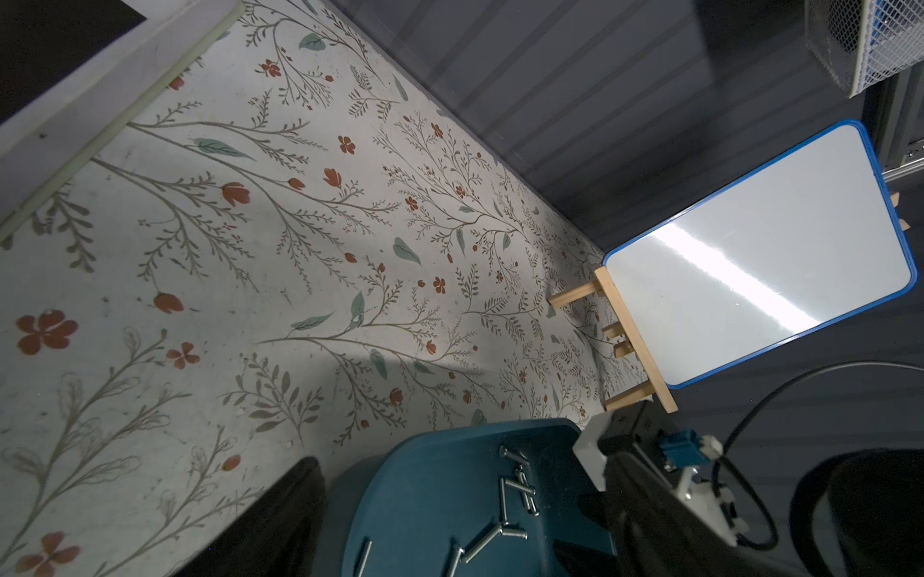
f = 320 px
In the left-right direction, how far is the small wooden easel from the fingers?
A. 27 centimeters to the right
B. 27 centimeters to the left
A
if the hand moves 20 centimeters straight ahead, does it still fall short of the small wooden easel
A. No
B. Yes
B
